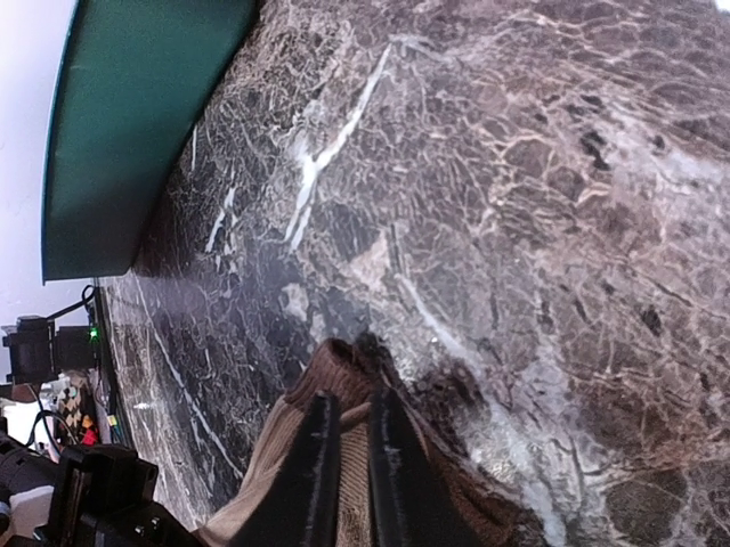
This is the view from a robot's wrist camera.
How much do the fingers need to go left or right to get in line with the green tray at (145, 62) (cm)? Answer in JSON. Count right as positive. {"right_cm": -10.0}
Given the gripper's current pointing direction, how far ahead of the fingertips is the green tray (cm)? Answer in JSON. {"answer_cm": 12.5}
